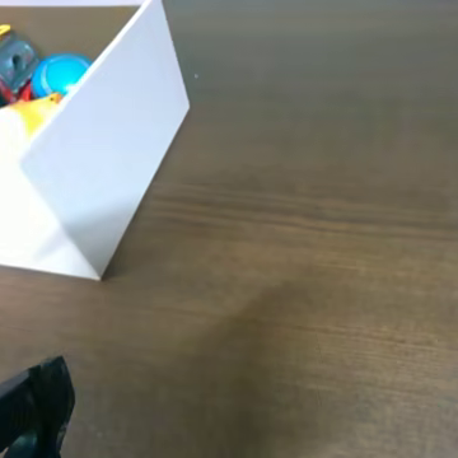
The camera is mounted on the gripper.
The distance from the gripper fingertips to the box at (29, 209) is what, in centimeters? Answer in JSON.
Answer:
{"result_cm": 18.5}
